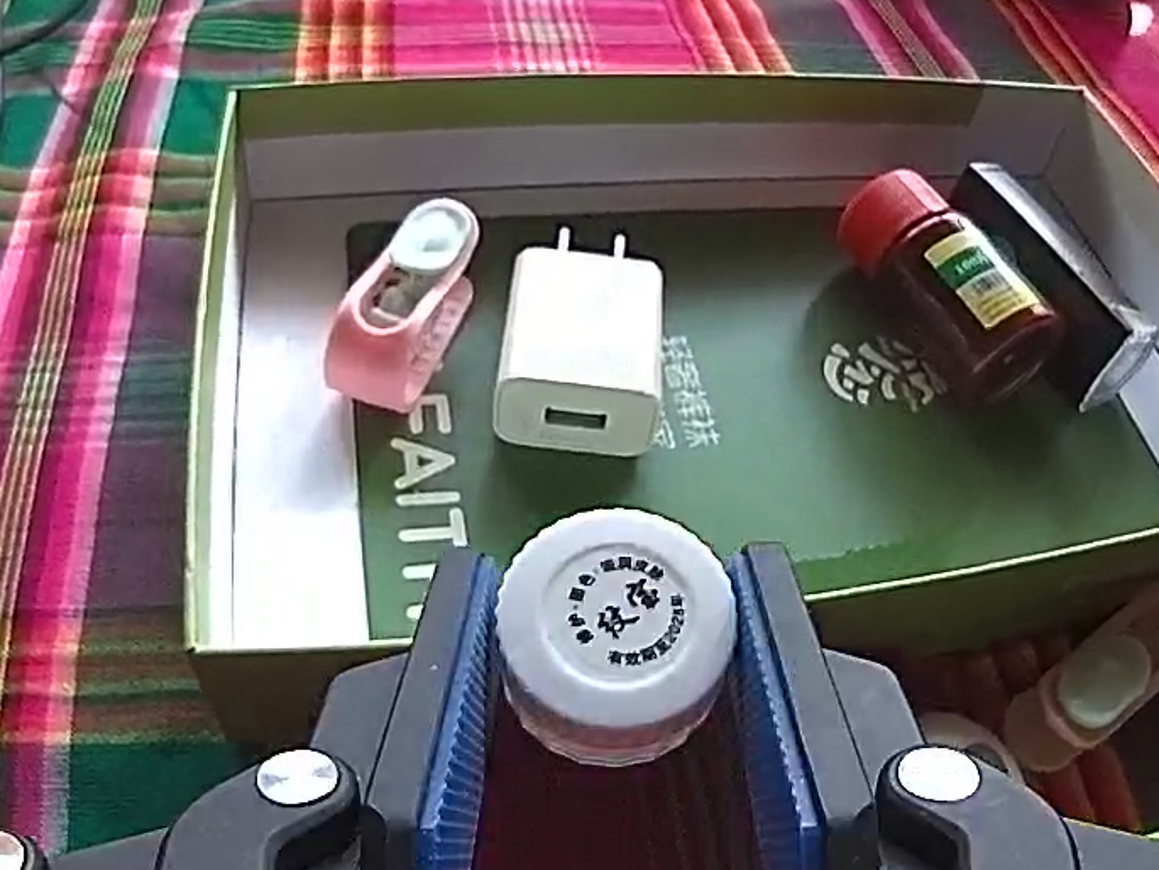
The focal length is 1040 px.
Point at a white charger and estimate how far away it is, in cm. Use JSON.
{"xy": [582, 347], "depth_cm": 20.6}
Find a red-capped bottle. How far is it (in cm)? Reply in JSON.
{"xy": [946, 302], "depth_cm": 22.5}
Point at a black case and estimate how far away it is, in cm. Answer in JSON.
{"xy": [1056, 285], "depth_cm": 23.7}
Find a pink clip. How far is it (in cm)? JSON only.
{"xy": [405, 313], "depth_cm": 21.2}
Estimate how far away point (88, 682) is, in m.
0.163
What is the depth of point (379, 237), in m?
0.250
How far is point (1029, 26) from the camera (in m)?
0.389
